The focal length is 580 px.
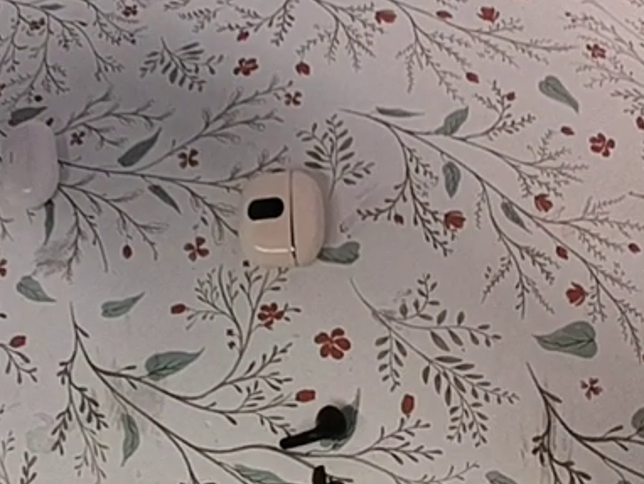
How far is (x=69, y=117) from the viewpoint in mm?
369

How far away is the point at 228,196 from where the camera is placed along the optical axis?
1.075 ft

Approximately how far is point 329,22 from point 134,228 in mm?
196

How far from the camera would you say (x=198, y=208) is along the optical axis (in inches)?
12.83

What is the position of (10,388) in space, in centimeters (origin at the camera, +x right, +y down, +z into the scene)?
(-17.3, 8.5, 28.4)

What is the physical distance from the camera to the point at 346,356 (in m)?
0.280

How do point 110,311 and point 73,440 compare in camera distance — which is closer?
point 73,440

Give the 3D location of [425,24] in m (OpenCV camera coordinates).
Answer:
(0.074, -0.149, 0.375)

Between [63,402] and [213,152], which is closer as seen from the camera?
[63,402]

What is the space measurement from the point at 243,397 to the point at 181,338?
0.047 metres

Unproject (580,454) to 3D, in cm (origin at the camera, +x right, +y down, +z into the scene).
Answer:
(12.5, 10.2, 24.6)

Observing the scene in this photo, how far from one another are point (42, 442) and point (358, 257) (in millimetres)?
197

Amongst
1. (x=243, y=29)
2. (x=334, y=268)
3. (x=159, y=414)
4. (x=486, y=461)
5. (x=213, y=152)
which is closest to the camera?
(x=486, y=461)

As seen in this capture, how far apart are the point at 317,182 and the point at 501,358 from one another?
0.458ft

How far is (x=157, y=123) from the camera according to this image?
35.7cm

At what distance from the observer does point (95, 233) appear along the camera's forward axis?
32.4cm

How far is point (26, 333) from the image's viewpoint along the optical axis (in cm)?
29.9

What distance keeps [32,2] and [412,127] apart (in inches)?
14.21

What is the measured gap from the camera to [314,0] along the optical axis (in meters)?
0.397

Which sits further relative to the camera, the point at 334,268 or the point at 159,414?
the point at 334,268

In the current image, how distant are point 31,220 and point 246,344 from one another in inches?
6.60

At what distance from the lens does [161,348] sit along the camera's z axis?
28.9 cm

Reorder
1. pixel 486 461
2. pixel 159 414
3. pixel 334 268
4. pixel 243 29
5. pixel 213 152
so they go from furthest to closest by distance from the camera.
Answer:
pixel 243 29 → pixel 213 152 → pixel 334 268 → pixel 159 414 → pixel 486 461
